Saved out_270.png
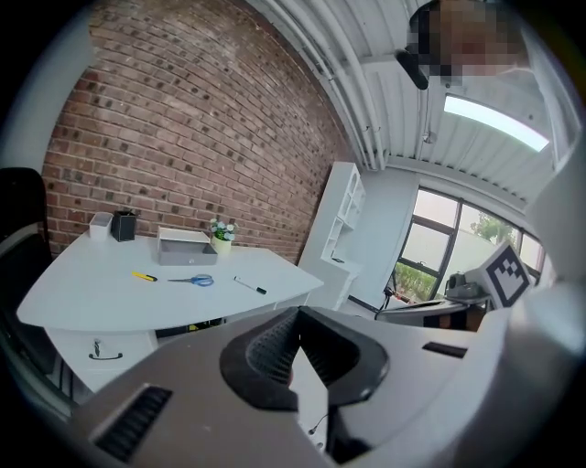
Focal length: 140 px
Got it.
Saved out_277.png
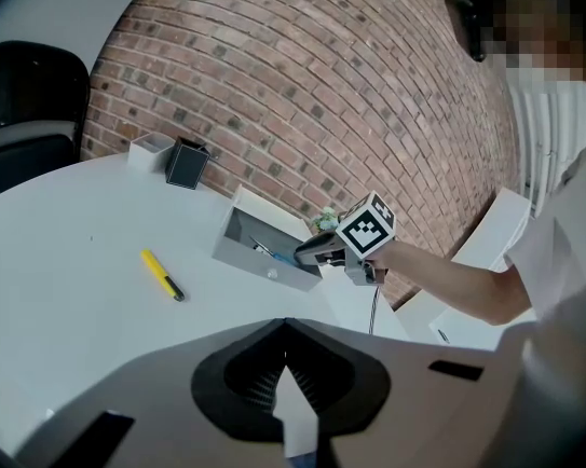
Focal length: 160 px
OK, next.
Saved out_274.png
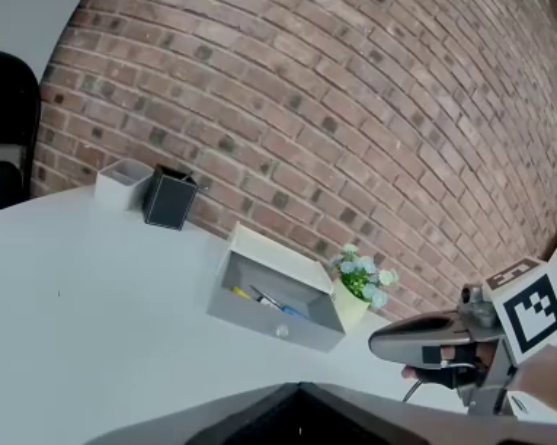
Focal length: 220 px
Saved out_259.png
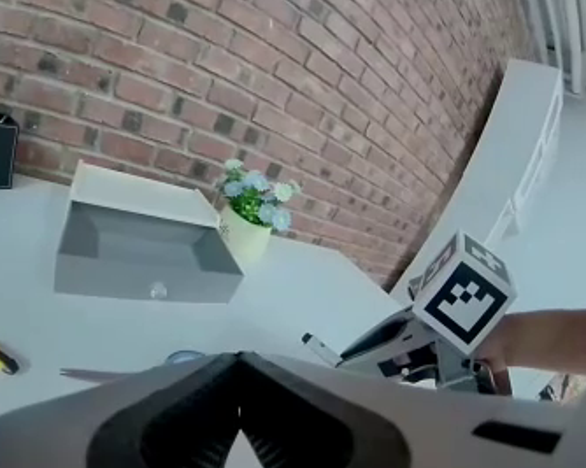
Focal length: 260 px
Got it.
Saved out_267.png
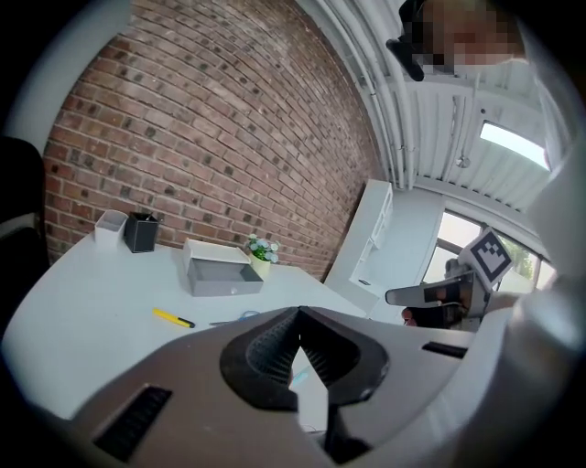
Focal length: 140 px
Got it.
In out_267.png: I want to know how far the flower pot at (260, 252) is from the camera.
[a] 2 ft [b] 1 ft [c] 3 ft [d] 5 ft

[a] 2 ft

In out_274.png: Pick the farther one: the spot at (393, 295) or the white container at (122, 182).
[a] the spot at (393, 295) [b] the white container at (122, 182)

[a] the spot at (393, 295)

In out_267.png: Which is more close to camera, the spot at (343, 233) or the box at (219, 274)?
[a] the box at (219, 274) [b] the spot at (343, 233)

[a] the box at (219, 274)

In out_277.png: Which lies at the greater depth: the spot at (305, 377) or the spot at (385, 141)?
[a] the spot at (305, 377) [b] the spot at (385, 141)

[b] the spot at (385, 141)

